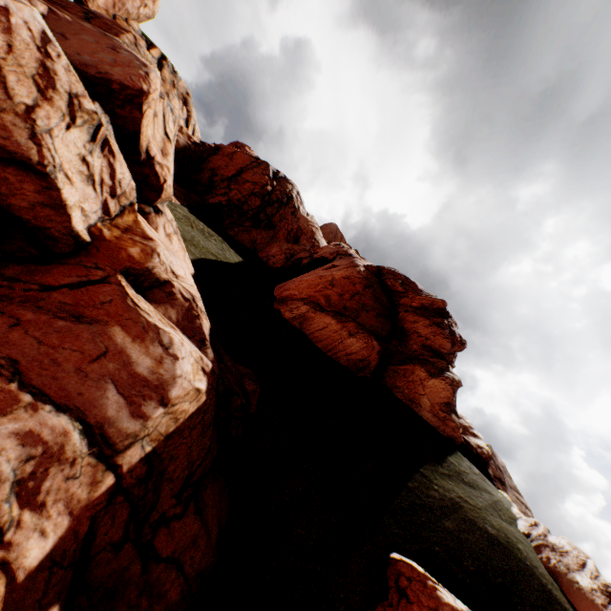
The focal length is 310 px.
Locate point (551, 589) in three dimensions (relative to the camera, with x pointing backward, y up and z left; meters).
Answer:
(-9.72, -9.04, -7.82)

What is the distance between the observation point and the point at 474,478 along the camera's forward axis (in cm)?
1362

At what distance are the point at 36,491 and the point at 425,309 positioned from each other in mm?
19859

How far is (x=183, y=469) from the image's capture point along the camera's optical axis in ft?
26.1

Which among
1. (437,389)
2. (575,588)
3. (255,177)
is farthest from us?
(255,177)

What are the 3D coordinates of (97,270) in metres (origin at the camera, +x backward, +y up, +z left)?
(-8.34, 0.95, 5.67)

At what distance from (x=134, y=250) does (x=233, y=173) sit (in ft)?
90.9

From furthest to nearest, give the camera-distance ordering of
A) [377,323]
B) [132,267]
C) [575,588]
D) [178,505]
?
[377,323] → [575,588] → [132,267] → [178,505]

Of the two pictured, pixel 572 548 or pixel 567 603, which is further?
pixel 572 548

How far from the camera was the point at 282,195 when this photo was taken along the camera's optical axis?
35.2 m

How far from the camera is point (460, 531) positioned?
10.5m

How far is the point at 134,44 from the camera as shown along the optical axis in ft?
43.5

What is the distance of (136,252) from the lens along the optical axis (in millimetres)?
9453

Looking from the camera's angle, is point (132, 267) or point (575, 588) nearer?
point (132, 267)

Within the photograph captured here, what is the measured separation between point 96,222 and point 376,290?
619 inches

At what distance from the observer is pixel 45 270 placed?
7.77 meters

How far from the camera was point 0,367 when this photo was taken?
19.4 feet

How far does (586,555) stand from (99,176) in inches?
870

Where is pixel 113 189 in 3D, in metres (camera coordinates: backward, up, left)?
(-9.68, 3.68, 6.10)

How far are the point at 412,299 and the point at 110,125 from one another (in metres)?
17.9

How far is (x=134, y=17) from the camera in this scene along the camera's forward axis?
148 feet

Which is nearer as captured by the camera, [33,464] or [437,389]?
[33,464]

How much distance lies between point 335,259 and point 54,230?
20693mm
